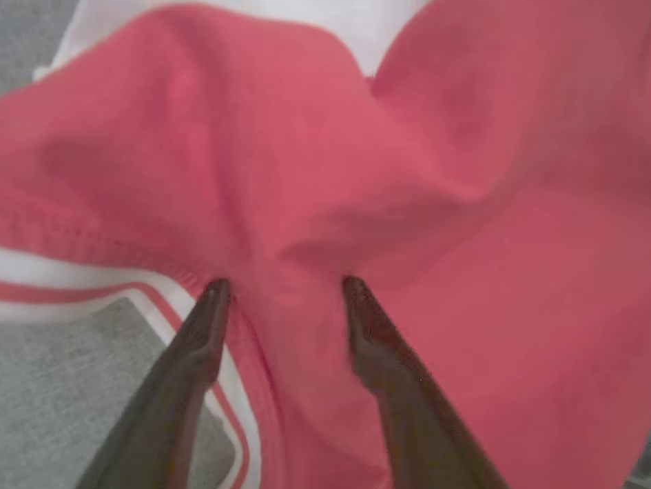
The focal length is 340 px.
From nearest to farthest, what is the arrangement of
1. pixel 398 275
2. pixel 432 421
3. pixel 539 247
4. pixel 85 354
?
1. pixel 432 421
2. pixel 85 354
3. pixel 398 275
4. pixel 539 247

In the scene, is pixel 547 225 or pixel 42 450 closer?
pixel 42 450

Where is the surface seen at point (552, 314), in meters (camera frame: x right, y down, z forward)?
(0.100, 0.031, 0.157)

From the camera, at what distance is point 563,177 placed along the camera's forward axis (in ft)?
0.494

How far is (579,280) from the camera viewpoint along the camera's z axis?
0.164 meters

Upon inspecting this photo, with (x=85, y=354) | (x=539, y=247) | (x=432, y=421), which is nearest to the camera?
(x=432, y=421)

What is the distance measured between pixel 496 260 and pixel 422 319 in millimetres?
39

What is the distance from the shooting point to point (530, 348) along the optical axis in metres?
0.149

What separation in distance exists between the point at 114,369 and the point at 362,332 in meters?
0.071

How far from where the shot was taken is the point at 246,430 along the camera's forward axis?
105 millimetres

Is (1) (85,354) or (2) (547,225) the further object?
(2) (547,225)

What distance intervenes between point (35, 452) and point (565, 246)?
0.211 m

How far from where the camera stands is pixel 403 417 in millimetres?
70

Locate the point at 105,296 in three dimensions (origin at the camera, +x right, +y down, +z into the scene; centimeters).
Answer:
(-6.1, 1.5, 8.6)

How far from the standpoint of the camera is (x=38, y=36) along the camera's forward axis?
0.078m

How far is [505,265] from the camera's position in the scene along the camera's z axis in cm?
14.3

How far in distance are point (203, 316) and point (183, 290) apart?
1.6 centimetres

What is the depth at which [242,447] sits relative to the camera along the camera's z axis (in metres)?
0.105

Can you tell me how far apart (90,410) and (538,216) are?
0.178m

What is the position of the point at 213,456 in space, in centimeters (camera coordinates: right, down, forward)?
(-3.6, 6.9, 10.3)

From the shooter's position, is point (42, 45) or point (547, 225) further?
point (547, 225)

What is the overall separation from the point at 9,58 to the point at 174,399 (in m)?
0.095

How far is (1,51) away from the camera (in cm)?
7.5
